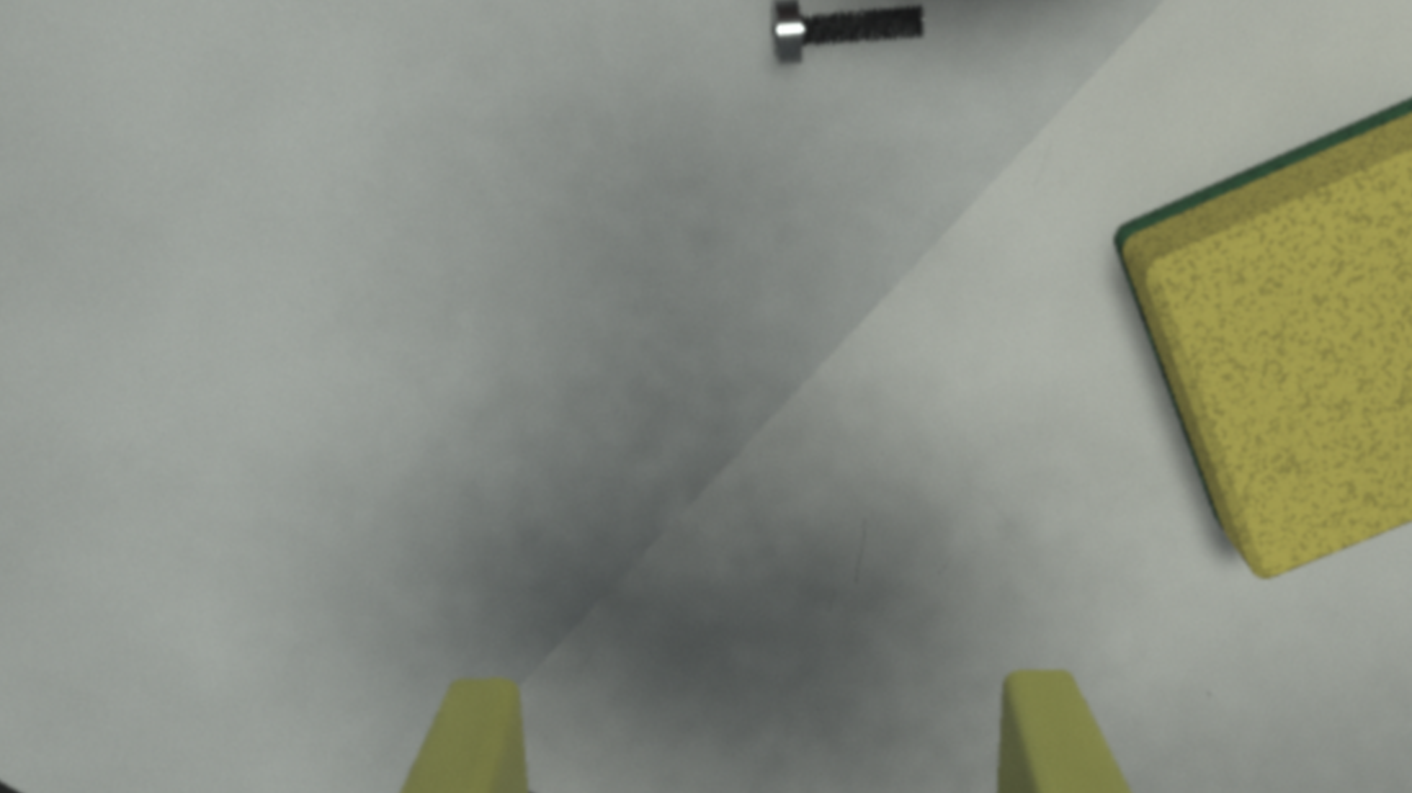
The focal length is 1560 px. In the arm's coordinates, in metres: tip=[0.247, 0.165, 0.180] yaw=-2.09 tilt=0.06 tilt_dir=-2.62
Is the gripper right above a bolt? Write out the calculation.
Bolt: at (838, 27)
Going straight down, the gripper lands at: (699, 140)
Offset right in the image ≈ 0.024 m
Offset up in the image ≈ 0.021 m
Image right, in the arm's axes = (cos(yaw), sin(yaw)) = (cos(-2.09), sin(-2.09)) = (-0.496, -0.868)
Image up, in the arm's axes = (-sin(yaw), cos(yaw)) = (0.868, -0.496)
Move = offset right × image right + offset up × image up = 0.024 × (-0.496, -0.868) + 0.021 × (0.868, -0.496) = (0.006, -0.031) m
New position = tip + move = (0.247, 0.165) + (0.006, -0.031) = (0.253, 0.134) m
Length of the move = √(0.006² + (-0.031)²) = 0.032 m
Lined up (within 0.02 m)? 0.032 ≥ 0.02, so no
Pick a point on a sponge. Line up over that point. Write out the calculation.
Sponge: at (1374, 312)
Going straight down, the gripper lands at: (699, 140)
Offset right in the image ≈ 0.117 m
Offset up in the image ≈ -0.029 m
Image right, in the arm's axes = (cos(yaw), sin(yaw)) = (cos(-2.09), sin(-2.09)) = (-0.496, -0.868)
Image up, in the arm's axes = (-sin(yaw), cos(yaw)) = (0.868, -0.496)
Move = offset right × image right + offset up × image up = 0.117 × (-0.496, -0.868) + (-0.029) × (0.868, -0.496) = (-0.083, -0.087) m
New position = tip + move = (0.247, 0.165) + (-0.083, -0.087) = (0.164, 0.078) m
Length of the move = √((-0.083)² + (-0.087)²) = 0.120 m
Lined up to begin with (within 0.02 m)? 0.120 ≥ 0.02, so no
